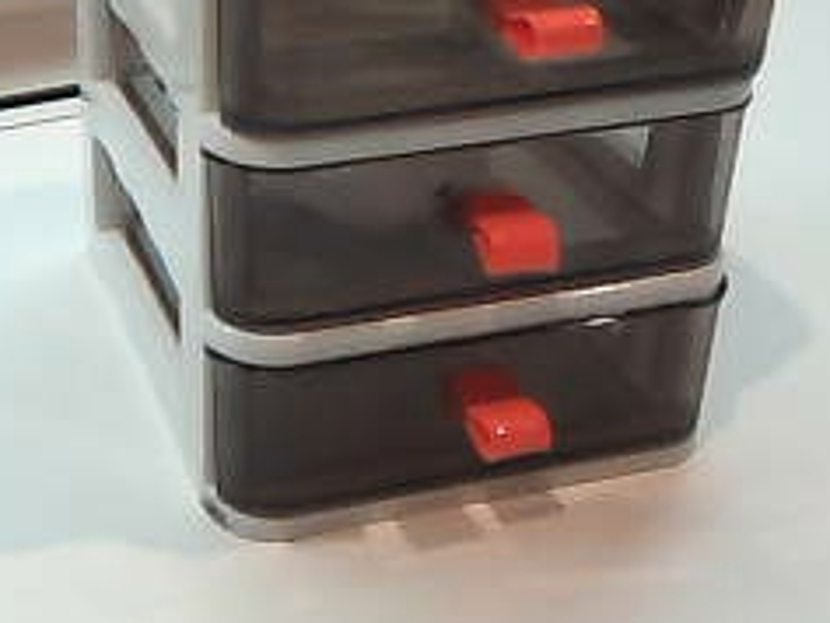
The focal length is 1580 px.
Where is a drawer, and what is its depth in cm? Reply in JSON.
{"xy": [386, 425], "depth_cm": 37.2}
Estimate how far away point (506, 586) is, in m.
0.365
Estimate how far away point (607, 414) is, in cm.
39.3
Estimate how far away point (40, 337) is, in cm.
46.7
